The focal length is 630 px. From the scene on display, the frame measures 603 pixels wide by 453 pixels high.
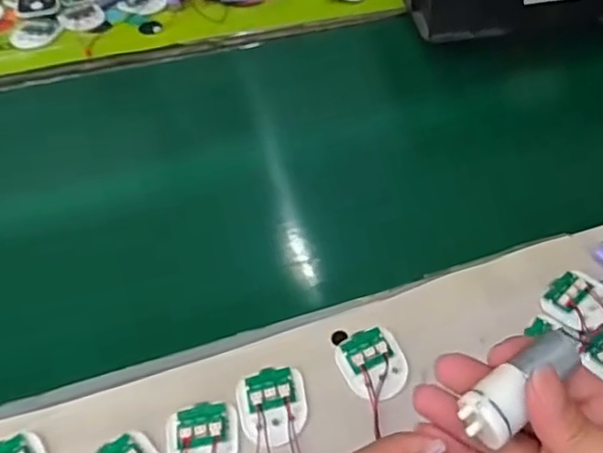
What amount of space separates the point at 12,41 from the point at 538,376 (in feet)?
2.538

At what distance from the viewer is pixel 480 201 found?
3.105 feet

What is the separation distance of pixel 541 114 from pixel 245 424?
0.625 m

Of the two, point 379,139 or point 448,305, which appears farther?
point 379,139

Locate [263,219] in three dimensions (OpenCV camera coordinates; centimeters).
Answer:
(-5.3, -1.2, 100.3)

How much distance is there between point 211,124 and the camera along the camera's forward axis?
970 mm

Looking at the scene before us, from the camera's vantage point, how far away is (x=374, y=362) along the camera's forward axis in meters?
0.495

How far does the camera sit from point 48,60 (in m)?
0.802

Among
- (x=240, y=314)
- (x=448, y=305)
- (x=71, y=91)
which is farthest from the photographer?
(x=240, y=314)

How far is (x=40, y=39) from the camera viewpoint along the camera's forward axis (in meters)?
0.823

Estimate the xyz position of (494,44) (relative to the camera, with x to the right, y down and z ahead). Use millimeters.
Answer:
(271, -256, 846)

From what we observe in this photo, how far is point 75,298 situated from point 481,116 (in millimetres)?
607

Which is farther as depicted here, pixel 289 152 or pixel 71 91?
pixel 289 152

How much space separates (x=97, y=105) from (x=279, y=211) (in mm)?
292

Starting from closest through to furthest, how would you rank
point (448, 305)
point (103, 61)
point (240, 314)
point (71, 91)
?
1. point (448, 305)
2. point (103, 61)
3. point (71, 91)
4. point (240, 314)

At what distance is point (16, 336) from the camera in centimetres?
83.0

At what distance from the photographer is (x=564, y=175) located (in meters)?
0.886

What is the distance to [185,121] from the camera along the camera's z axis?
3.150 ft

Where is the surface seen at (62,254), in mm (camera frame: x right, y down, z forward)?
(-299, 34, 882)

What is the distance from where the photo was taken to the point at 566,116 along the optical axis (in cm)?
85.7

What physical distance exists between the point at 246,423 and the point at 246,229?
0.539 metres

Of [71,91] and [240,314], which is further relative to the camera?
[240,314]

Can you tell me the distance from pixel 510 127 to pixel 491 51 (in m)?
0.117
